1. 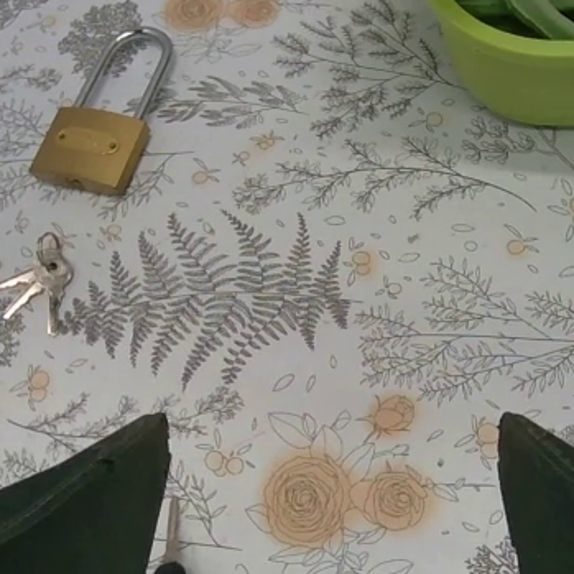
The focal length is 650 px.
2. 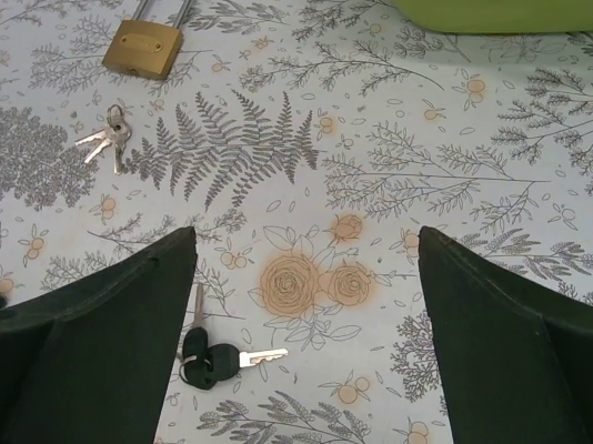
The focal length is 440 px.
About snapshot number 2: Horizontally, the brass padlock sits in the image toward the left.
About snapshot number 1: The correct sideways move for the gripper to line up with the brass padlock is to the left.
